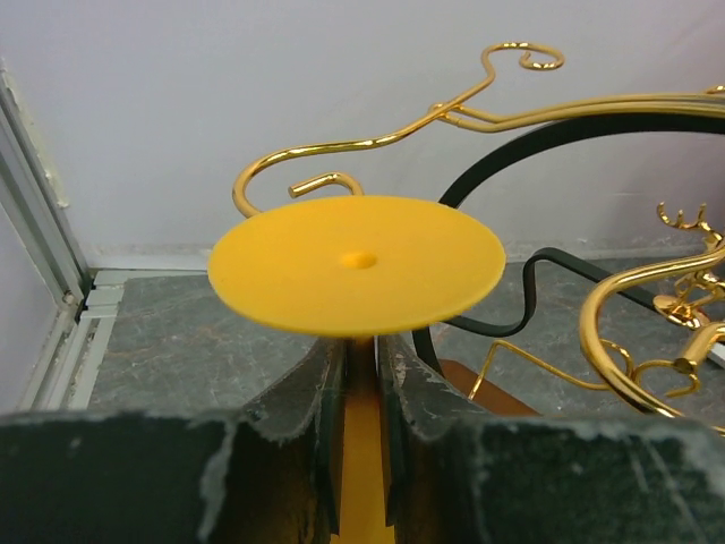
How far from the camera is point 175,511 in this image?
29 millimetres

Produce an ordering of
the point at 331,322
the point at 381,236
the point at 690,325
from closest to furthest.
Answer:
the point at 331,322
the point at 381,236
the point at 690,325

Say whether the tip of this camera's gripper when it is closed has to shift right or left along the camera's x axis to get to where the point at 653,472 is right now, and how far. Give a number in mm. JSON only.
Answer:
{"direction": "right", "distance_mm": 22}

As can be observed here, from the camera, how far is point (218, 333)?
412 millimetres

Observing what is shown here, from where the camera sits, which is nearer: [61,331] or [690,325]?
[690,325]

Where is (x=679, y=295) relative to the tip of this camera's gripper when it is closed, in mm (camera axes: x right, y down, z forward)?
(141, -8, 46)

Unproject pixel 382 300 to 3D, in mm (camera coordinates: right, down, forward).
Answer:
(3, 7, 100)

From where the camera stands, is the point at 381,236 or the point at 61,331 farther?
the point at 61,331

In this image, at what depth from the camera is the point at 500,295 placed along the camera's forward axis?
1.596 feet

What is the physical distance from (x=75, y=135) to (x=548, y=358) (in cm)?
47.9

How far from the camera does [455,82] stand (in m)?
0.39

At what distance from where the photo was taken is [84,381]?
372 millimetres

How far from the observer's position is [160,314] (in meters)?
0.42

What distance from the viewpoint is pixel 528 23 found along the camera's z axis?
0.36m

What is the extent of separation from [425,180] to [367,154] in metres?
0.07

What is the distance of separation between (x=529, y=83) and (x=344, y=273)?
36.4cm

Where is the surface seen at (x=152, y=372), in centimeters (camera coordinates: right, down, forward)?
(-18.5, 8.6, 37.5)

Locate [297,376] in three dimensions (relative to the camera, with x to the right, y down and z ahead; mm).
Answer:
(-16, 23, 95)

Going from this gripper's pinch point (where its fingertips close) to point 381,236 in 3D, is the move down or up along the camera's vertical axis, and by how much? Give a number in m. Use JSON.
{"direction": "up", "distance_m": 0.029}

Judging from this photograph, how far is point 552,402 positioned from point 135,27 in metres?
0.46

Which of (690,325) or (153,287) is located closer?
(690,325)

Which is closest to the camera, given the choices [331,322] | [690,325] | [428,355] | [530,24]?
[331,322]

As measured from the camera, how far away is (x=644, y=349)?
1.467ft

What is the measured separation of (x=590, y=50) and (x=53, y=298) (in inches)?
22.05

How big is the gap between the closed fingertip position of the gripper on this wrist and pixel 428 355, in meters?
0.18

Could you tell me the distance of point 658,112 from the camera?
0.16 meters

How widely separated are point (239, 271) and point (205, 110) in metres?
0.32
